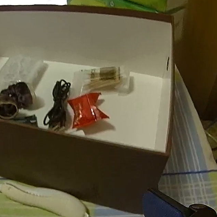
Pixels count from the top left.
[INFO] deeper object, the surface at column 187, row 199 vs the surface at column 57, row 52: The surface at column 57, row 52.
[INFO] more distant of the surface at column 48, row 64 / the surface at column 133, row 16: The surface at column 48, row 64.
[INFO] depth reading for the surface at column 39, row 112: 374 mm.
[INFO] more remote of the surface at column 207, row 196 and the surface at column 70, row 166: The surface at column 207, row 196.
